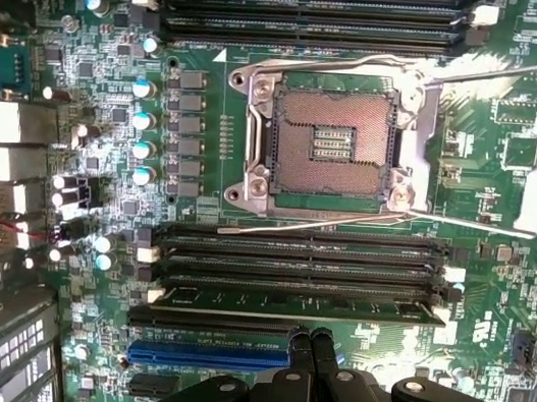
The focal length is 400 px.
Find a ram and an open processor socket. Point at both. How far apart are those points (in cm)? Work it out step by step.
Ram: pixel (292, 305), depth ≈ 19.3 cm
Open processor socket: pixel (331, 141), depth ≈ 19.4 cm
Difference across the image ≈ 8.1 cm
Depth difference = 19.4 - 19.3 = 0.1 cm
Distance = √(difference across the image² + depth difference²) = √(8.1² + 0.1²) = 8.1 cm
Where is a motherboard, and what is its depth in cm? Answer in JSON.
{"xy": [497, 316], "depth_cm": 20.9}
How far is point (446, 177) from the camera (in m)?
0.20
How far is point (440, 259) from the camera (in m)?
0.19
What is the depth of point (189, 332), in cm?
21.8
